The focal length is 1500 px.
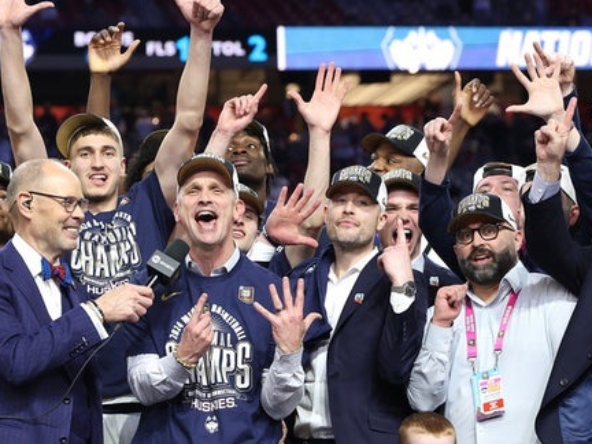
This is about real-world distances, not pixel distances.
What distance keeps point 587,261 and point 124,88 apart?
21785 mm

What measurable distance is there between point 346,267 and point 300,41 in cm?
1688

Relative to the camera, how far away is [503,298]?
19.0ft

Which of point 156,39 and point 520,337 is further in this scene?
point 156,39

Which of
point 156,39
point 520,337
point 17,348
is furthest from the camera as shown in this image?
point 156,39

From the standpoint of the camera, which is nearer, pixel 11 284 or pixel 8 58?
pixel 11 284

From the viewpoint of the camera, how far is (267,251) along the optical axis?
6629mm

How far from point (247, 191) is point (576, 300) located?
1.50 meters

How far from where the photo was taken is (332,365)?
5.55 m

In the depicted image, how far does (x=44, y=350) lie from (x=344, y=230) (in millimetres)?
1482

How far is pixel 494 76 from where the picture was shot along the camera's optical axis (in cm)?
2920

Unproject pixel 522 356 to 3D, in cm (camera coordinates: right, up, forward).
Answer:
(85, -51, 566)

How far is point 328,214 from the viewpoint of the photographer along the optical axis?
5824 millimetres

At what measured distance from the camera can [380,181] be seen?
579cm

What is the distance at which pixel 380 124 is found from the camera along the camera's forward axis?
2643 cm

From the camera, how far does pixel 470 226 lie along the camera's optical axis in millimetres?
5760

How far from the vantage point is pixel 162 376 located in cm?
512

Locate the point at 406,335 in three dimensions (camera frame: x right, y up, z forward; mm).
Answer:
(394, -404, 5375)

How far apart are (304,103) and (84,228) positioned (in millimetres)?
1281

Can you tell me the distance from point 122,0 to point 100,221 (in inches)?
806

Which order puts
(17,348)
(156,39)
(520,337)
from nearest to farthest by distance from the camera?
(17,348), (520,337), (156,39)

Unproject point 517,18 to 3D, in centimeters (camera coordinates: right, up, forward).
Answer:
(357, 328, 2458)
